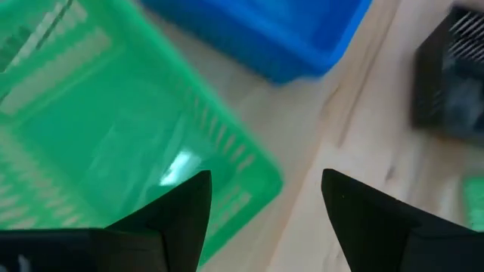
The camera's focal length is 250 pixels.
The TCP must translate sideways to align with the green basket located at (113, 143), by 12.5 centimeters left.
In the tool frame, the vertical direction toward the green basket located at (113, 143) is down.
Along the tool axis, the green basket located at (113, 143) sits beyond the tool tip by 10.2 centimeters.
